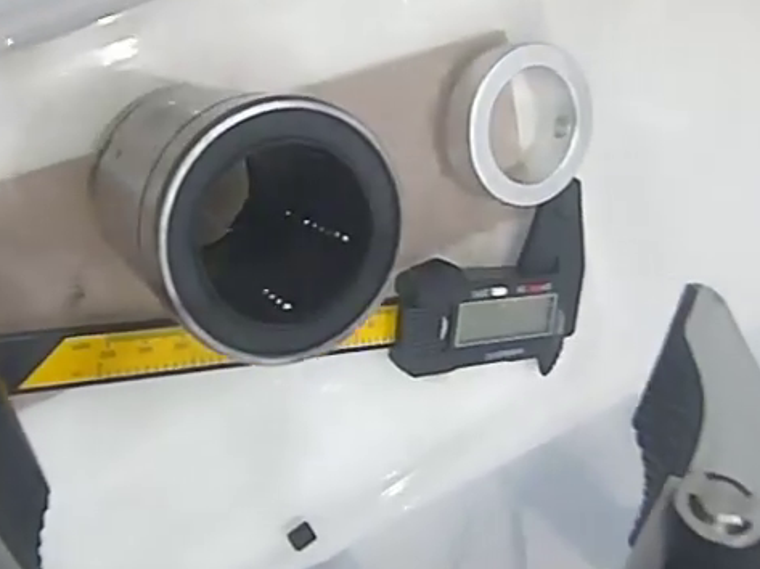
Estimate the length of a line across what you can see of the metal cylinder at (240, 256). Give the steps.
Real span ≈ 4.8 cm
Opposite edges: (231, 356), (257, 95)
Span in the image = √((257 − 231)² + (356 − 95)²) = 262 px
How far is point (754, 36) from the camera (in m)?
0.296
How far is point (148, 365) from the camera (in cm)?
20.7
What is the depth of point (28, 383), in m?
0.194
